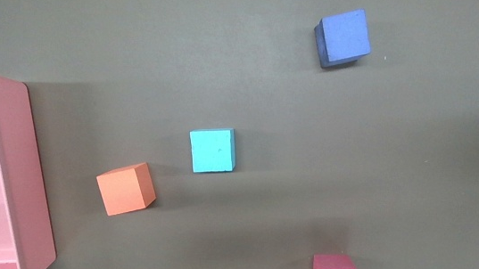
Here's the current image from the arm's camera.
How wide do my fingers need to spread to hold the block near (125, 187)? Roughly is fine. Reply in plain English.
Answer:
It measures about 8 cm.
